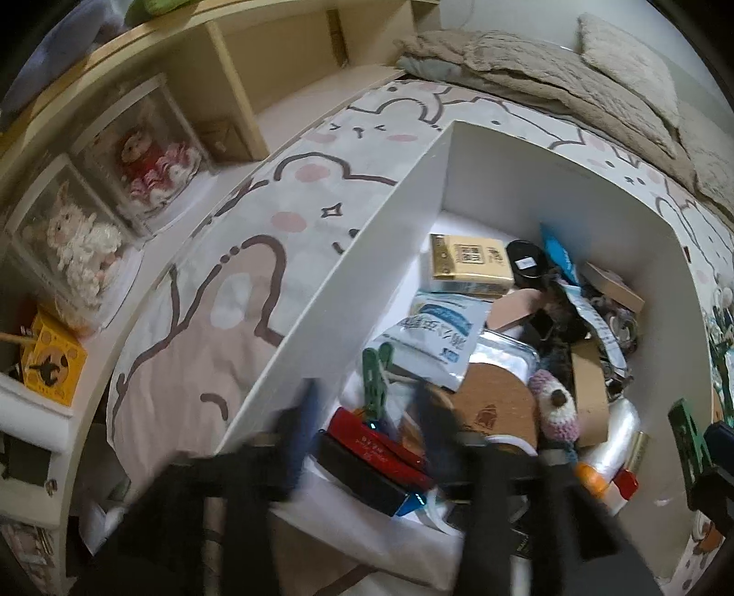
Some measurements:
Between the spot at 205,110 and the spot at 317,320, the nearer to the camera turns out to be the spot at 317,320.
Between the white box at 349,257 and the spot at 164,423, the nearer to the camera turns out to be the white box at 349,257.
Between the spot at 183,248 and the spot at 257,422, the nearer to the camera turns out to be the spot at 257,422.
